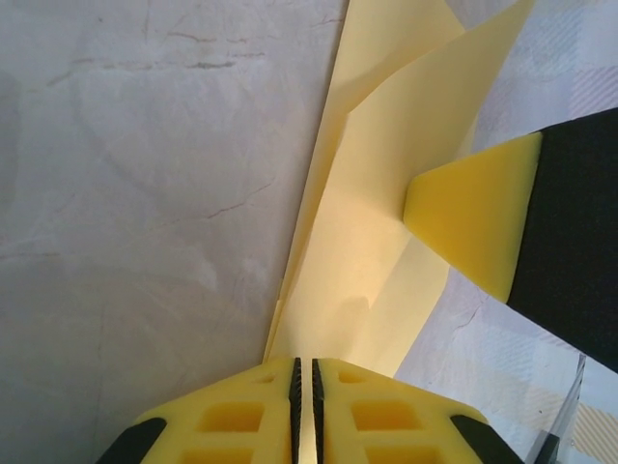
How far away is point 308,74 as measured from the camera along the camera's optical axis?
0.087 meters

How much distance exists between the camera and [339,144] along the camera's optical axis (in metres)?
0.096

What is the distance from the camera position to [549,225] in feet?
0.235

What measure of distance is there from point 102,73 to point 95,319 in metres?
0.039

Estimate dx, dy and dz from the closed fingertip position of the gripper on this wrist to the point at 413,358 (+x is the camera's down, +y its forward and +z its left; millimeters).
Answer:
(14, 57, -43)

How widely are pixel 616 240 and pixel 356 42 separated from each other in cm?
7.1

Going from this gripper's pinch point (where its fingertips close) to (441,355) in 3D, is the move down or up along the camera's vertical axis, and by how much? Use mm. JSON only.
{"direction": "down", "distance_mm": 20}

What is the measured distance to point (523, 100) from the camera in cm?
19.7

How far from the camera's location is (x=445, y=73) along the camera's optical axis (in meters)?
0.124

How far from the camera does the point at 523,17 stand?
0.177m

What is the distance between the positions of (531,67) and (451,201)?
15.6 centimetres

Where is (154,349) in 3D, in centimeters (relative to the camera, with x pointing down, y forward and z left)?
(2.2, 7.0, 2.8)

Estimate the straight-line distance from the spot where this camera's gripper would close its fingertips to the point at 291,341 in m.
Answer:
0.009

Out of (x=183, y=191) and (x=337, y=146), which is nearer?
(x=183, y=191)

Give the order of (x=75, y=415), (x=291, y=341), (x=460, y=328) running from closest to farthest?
(x=75, y=415) < (x=291, y=341) < (x=460, y=328)

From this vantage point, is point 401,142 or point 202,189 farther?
point 401,142

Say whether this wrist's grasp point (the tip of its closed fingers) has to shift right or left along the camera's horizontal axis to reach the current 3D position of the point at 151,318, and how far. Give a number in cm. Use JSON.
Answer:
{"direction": "left", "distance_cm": 2.9}

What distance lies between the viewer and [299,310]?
0.314 ft

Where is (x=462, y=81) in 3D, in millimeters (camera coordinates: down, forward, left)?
(-53, 132, -56)

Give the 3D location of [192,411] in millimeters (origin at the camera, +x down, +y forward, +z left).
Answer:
(31, 65, 19)

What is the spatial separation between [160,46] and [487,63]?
13.2 cm

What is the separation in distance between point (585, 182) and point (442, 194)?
0.107ft

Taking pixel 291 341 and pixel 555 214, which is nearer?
pixel 555 214

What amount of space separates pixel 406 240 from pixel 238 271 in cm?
6.5

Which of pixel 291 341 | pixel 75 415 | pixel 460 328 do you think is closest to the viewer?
pixel 75 415

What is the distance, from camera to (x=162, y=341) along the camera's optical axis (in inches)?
2.80

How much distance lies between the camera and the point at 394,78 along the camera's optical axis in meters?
0.105
